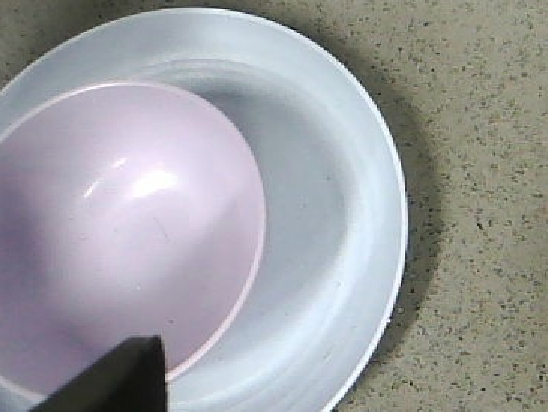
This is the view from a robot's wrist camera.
gripper has to go right for the bowl at (105, 224)? Yes or no?
No.
Question for the scene: gripper goes 14 cm ahead in its facing direction — is the plate at (302, 337) still beyond it? Yes or no?
Yes.
What is the depth value of the bowl at (105, 224)? In centimetres, please. Just the number.
35.2
